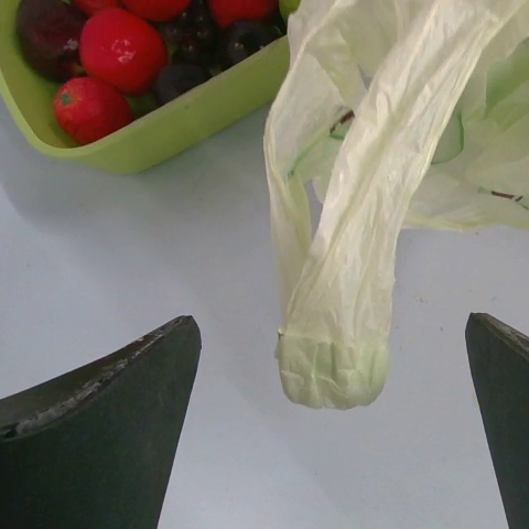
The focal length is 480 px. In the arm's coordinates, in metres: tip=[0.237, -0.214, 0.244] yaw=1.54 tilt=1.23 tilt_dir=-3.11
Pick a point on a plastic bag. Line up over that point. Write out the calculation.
Plastic bag: pixel (522, 123)
Spot straight below the gripper: (331, 325)
Offset right in the picture ≈ 0.072 m
Offset up in the picture ≈ 0.083 m
Picture right, in the arm's axes = (cos(yaw), sin(yaw)) = (cos(1.54), sin(1.54)) = (0.031, 1.000)
Picture up, in the arm's axes = (-sin(yaw), cos(yaw)) = (-1.000, 0.031)
Move = offset right × picture right + offset up × picture up = 0.072 × (0.031, 1.000) + 0.083 × (-1.000, 0.031) = (-0.081, 0.075) m
Goal = tip + move = (0.237, -0.214) + (-0.081, 0.075) = (0.156, -0.139) m
Distance to move = √((-0.081)² + 0.075²) = 0.110 m
Lined up already (within 0.02 m)? 0.110 ≥ 0.02, so no
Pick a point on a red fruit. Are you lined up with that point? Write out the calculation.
Red fruit: pixel (90, 107)
Spot straight below the gripper: (331, 325)
Offset right in the picture ≈ -0.255 m
Offset up in the picture ≈ 0.253 m
Picture right, in the arm's axes = (cos(yaw), sin(yaw)) = (cos(1.54), sin(1.54)) = (0.031, 1.000)
Picture up, in the arm's axes = (-sin(yaw), cos(yaw)) = (-1.000, 0.031)
Move = offset right × picture right + offset up × picture up = -0.255 × (0.031, 1.000) + 0.253 × (-1.000, 0.031) = (-0.261, -0.247) m
Goal = tip + move = (0.237, -0.214) + (-0.261, -0.247) = (-0.024, -0.461) m
Distance to move = √((-0.261)² + (-0.247)²) = 0.359 m
Lined up (within 0.02 m)? 0.359 ≥ 0.02, so no
